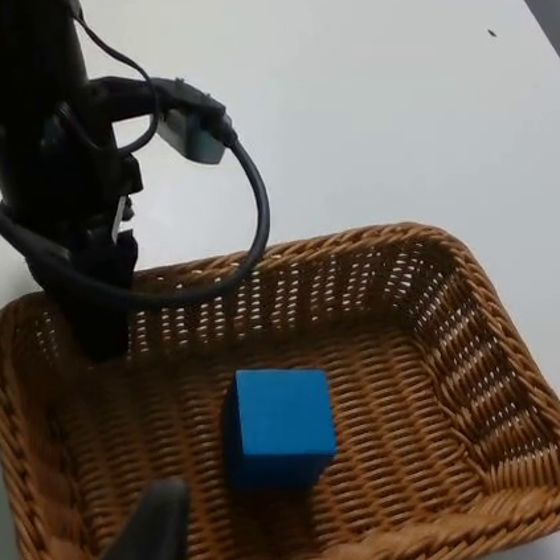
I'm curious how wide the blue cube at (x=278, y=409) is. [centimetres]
6.2
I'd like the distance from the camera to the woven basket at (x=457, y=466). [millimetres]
492
